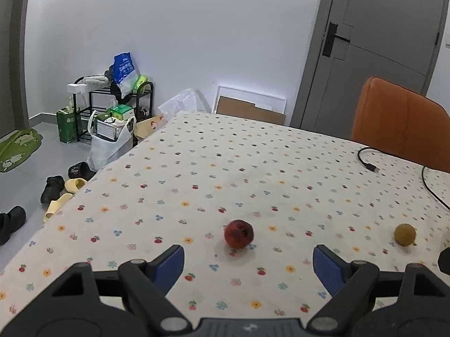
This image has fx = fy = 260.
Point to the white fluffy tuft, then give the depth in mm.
There isn't a white fluffy tuft in this view.
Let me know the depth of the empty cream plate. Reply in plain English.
I can't find the empty cream plate in this picture.
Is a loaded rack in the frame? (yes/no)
Yes
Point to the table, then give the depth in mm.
287,165, 366 millimeters
